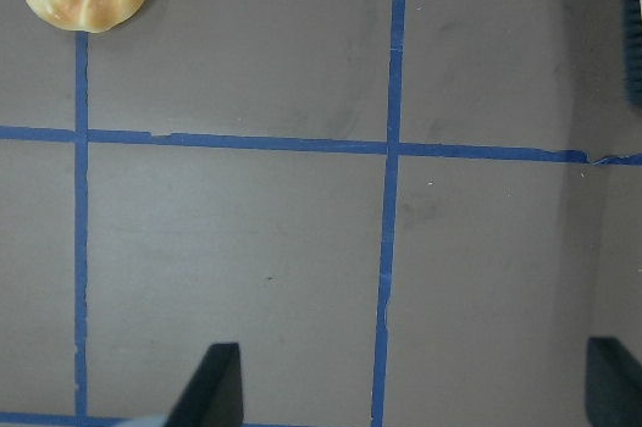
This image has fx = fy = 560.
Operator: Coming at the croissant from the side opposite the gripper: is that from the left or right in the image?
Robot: Left.
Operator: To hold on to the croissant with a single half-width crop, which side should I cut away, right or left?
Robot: Right.
